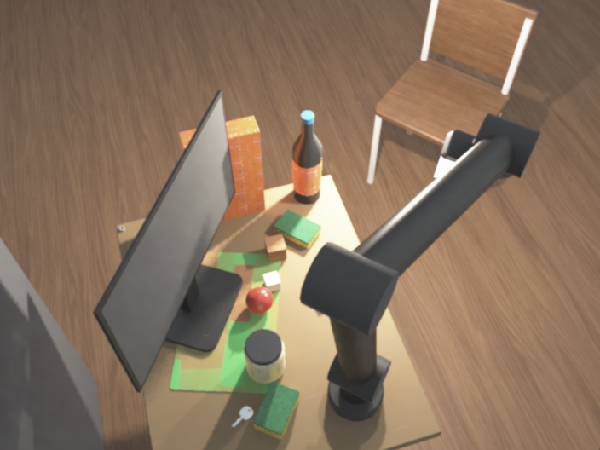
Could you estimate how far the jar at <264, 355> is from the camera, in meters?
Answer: Somewhere near 1.37 metres.
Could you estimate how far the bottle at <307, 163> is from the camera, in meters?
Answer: Somewhere near 1.61 metres.
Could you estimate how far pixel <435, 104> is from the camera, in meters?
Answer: Somewhere near 2.61 metres.
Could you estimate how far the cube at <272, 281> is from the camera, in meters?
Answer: Somewhere near 1.56 metres.
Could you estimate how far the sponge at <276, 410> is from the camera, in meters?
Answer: Somewhere near 1.37 metres.
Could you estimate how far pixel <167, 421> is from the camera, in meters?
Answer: Somewhere near 1.40 metres.
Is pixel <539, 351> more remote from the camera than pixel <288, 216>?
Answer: yep
